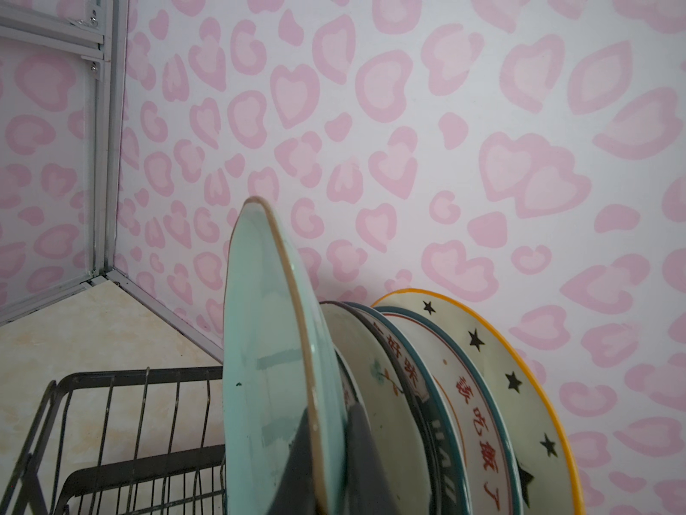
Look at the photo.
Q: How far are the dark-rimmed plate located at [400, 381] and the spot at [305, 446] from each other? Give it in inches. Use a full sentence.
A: The Euclidean distance from the dark-rimmed plate located at [400, 381] to the spot at [305, 446] measures 3.5 inches.
